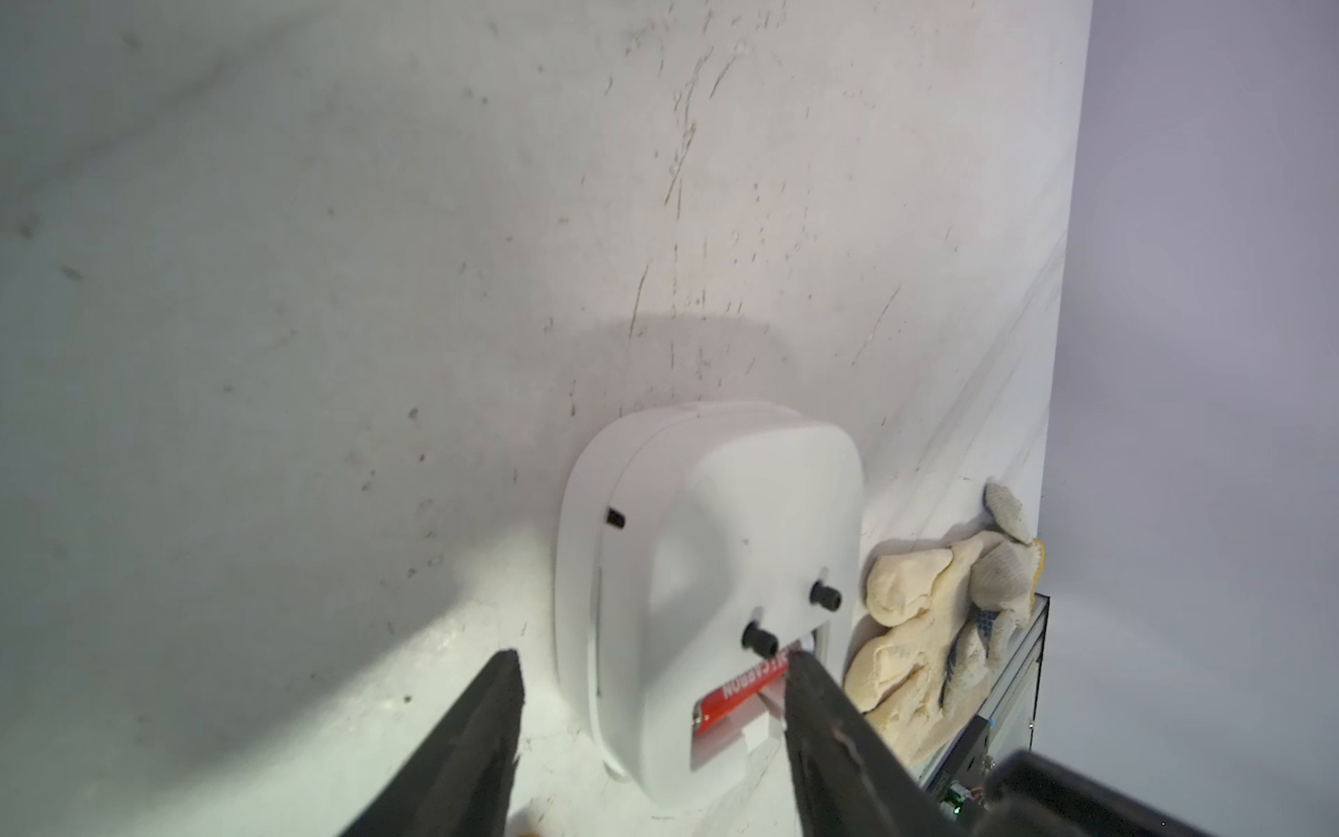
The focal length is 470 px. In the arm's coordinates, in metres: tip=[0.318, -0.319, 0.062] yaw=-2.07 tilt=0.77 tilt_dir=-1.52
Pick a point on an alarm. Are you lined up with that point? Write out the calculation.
Alarm: pixel (723, 522)
Spot straight below the gripper: (642, 664)
Gap right in the picture ≈ 0.020 m
Gap up in the picture ≈ 0.026 m
Picture right, in the arm's axes = (cos(yaw), sin(yaw)) = (cos(-2.07), sin(-2.07)) = (-0.479, -0.878)
Picture up, in the arm's axes = (-sin(yaw), cos(yaw)) = (0.878, -0.479)
Move = gap right × picture right + gap up × picture up = 0.020 × (-0.479, -0.878) + 0.026 × (0.878, -0.479) = (0.013, -0.030) m
New position = tip + move = (0.318, -0.319) + (0.013, -0.030) = (0.331, -0.349) m
Distance to move = √(0.013² + (-0.030)²) = 0.033 m
Lined up (within 0.02 m)? 0.033 ≥ 0.02, so no
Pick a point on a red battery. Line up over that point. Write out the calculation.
Red battery: pixel (738, 689)
Spot straight below the gripper: (642, 664)
Gap right in the picture ≈ 0.032 m
Gap up in the picture ≈ -0.020 m
Picture right, in the arm's axes = (cos(yaw), sin(yaw)) = (cos(-2.07), sin(-2.07)) = (-0.479, -0.878)
Picture up, in the arm's axes = (-sin(yaw), cos(yaw)) = (0.878, -0.479)
Move = gap right × picture right + gap up × picture up = 0.032 × (-0.479, -0.878) + (-0.020) × (0.878, -0.479) = (-0.033, -0.019) m
New position = tip + move = (0.318, -0.319) + (-0.033, -0.019) = (0.285, -0.338) m
Distance to move = √((-0.033)² + (-0.019)²) = 0.038 m
Already lined up (within 0.02 m)? 0.038 ≥ 0.02, so no
